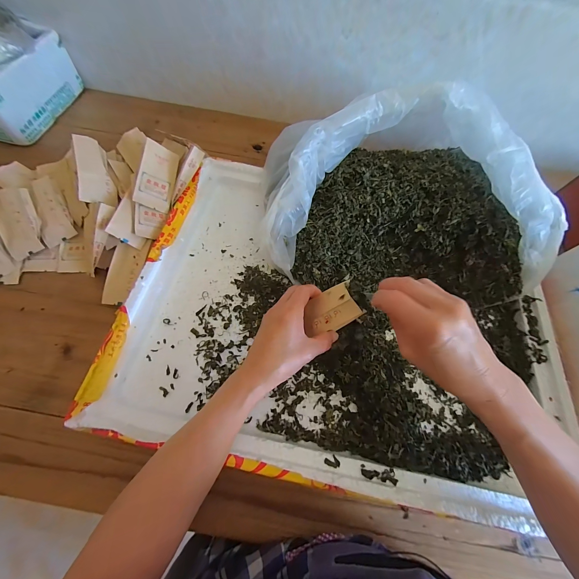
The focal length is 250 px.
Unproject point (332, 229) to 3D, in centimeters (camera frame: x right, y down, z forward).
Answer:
(6.0, -8.4, 35.1)

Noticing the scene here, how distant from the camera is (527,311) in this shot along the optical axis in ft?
1.271

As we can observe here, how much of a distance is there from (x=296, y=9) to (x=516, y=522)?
778 millimetres

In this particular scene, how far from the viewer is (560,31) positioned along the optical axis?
0.391m

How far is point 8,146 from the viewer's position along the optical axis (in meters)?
0.517

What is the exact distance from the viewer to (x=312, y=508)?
0.983 feet

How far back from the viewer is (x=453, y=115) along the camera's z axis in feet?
0.982

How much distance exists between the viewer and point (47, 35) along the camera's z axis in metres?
0.494

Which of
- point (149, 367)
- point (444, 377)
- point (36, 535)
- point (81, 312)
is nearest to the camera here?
point (444, 377)

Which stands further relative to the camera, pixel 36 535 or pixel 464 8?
pixel 36 535

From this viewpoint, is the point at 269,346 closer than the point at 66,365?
Yes

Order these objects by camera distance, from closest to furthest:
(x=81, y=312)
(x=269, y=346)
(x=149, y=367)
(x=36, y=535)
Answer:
(x=269, y=346), (x=149, y=367), (x=81, y=312), (x=36, y=535)

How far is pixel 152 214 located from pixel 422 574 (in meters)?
0.548

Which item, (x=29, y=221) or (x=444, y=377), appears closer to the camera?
(x=444, y=377)

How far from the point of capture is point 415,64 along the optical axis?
468 mm

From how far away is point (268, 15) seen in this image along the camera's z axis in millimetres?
445

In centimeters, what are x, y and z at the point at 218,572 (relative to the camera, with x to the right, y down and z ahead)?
(-7.6, 30.1, 26.7)

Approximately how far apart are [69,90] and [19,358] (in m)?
0.601

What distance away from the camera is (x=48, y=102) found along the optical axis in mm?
532

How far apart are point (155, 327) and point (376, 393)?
0.315 meters

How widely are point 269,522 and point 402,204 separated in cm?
44.3

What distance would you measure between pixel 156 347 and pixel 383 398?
0.311 m

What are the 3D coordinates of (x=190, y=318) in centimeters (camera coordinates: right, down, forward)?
(-14.5, 4.2, 36.7)
